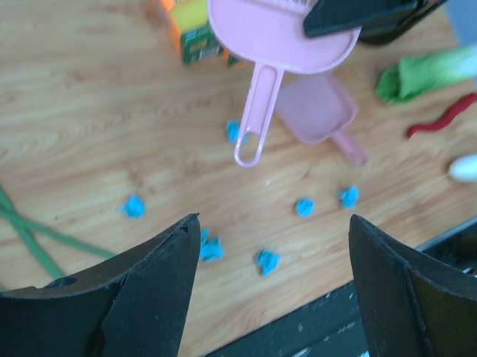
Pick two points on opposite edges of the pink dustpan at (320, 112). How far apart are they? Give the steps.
Real size: about 20.2 cm
Opposite edges: (294, 83), (365, 164)
Apparent size = sqrt((365 - 294)^2 + (164 - 83)^2) = 108 px
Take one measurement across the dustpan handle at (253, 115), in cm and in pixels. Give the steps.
Real size: about 2.1 cm
Opposite edges: (243, 113), (270, 120)
Apparent size = sqrt((270 - 243)^2 + (120 - 113)^2) = 28 px
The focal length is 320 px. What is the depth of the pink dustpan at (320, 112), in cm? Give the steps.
Distance = focal length * real size / apparent size = 320 * 20.2 / 108 = 59.9 cm
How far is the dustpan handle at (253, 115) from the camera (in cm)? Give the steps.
Distance = focal length * real size / apparent size = 320 * 2.1 / 28 = 24.0 cm
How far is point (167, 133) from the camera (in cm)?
51.7
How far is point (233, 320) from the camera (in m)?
0.495
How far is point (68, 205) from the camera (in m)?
0.453
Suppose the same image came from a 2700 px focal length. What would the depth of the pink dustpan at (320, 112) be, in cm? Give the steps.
Distance = focal length * real size / apparent size = 2700 * 20.2 / 108 = 505.0 cm
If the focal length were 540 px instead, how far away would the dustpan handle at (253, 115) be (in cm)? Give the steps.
Distance = focal length * real size / apparent size = 540 * 2.1 / 28 = 40.5 cm
